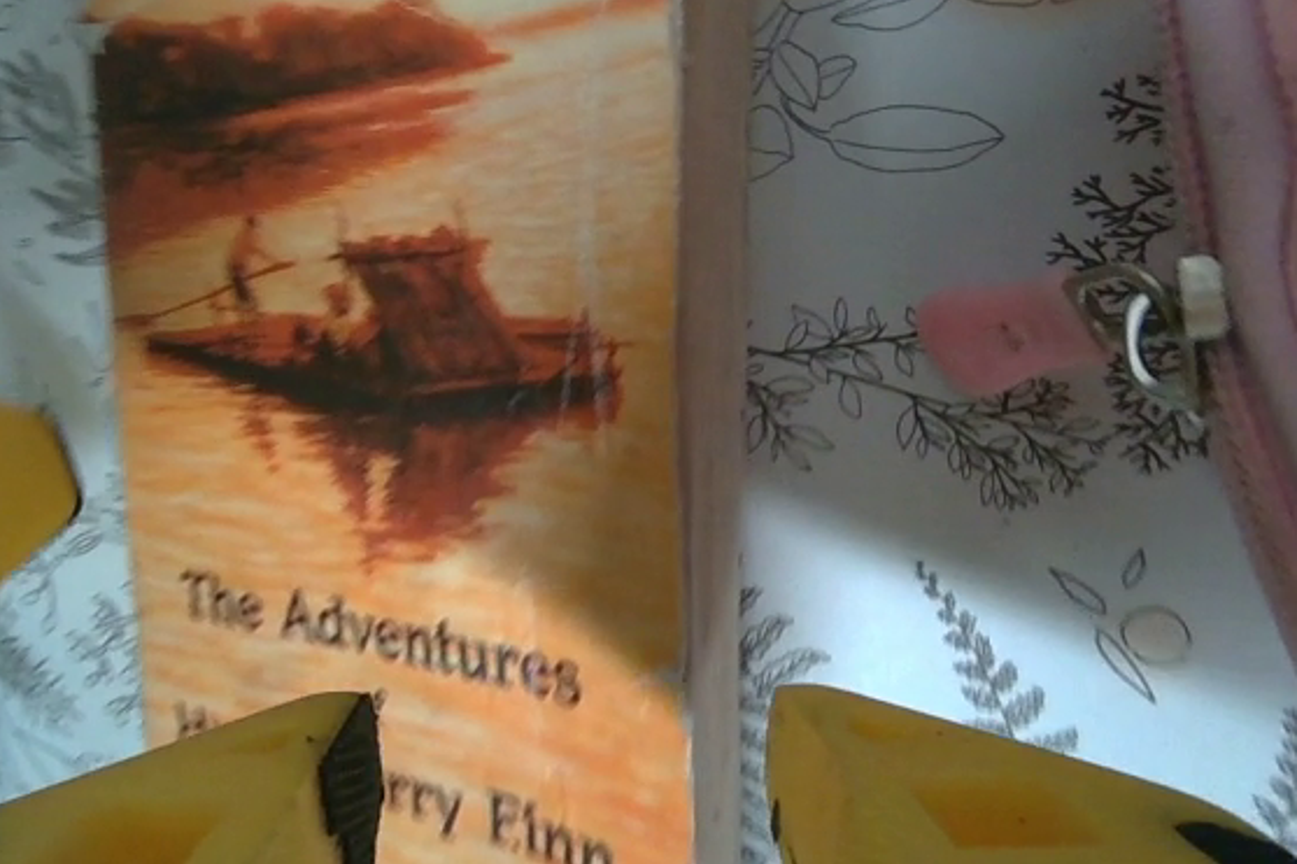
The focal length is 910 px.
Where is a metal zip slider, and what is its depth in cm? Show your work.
Position in the image: (1191, 313)
Edges: (1143, 268), (1156, 400)
Size in pixels = sqrt((1156 - 1143)^2 + (400 - 268)^2) = 133 px
Real size: about 1.1 cm
Depth = focal length * real size / size in pixels = 910 * 1.1 / 133 = 7.5 cm
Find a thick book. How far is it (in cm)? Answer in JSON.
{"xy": [424, 75], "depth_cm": 11.4}
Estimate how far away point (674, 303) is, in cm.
10.0
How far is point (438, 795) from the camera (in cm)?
13.1
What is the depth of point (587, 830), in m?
0.118
